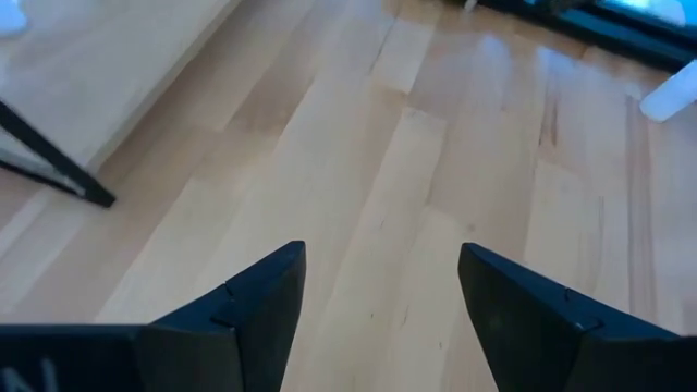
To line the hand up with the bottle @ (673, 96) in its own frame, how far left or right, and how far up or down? 0.327 meters to the right / 0.032 meters up
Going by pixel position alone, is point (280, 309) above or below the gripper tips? below
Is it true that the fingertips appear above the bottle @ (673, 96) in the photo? no
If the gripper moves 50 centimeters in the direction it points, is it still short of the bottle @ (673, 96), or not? no
